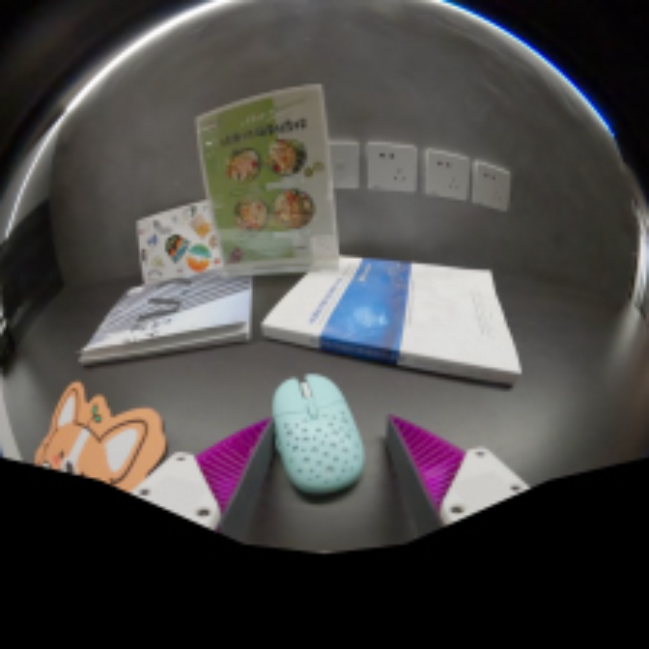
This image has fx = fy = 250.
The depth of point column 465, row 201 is 38cm.
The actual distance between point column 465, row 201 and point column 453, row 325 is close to 28cm.
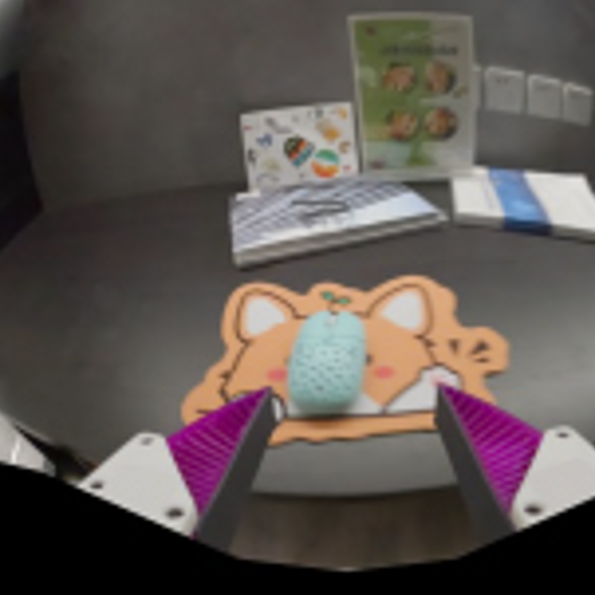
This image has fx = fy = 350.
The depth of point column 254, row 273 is 42cm.
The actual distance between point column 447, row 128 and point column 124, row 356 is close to 60cm.
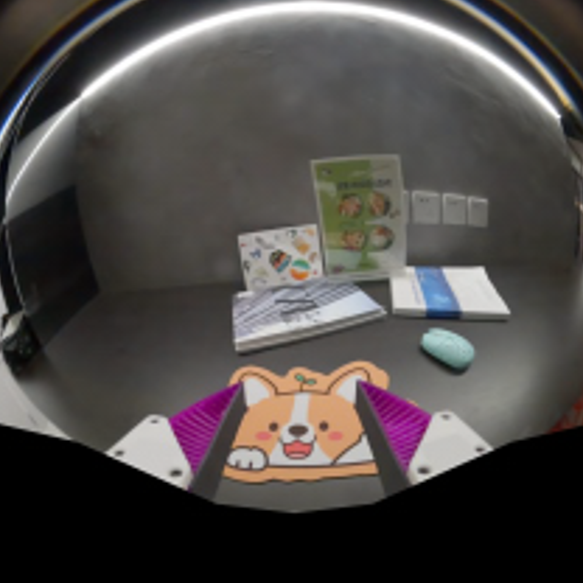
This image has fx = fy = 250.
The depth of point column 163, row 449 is 7cm.
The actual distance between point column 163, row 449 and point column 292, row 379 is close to 29cm.
